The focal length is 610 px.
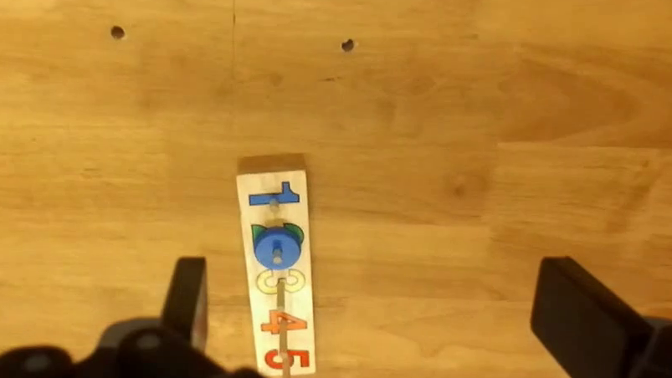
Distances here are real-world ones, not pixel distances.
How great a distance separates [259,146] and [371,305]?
0.18 m

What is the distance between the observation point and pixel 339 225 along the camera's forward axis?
0.51 m

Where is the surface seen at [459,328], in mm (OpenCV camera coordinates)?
(110, 127, 570)

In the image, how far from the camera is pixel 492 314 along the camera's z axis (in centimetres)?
56.4

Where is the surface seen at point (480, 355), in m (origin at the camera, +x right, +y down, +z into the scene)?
(0.134, 0.156, 0.587)

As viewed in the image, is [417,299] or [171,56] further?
[417,299]

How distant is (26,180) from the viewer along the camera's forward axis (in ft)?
1.52

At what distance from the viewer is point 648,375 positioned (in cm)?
10.4

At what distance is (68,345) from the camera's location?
54.6 cm

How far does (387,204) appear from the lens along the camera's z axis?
1.645 feet

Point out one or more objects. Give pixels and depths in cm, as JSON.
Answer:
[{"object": "wooden rack", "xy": [267, 302], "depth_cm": 52.7}, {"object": "blue disk", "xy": [277, 247], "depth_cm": 49.0}]

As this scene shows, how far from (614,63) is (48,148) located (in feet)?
1.37

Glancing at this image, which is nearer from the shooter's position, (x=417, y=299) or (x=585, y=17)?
(x=585, y=17)

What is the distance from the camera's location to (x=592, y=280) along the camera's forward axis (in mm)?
150

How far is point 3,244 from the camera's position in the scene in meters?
0.49

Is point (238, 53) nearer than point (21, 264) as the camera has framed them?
Yes

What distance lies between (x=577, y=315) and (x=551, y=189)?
377 mm

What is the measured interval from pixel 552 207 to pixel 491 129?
0.09m
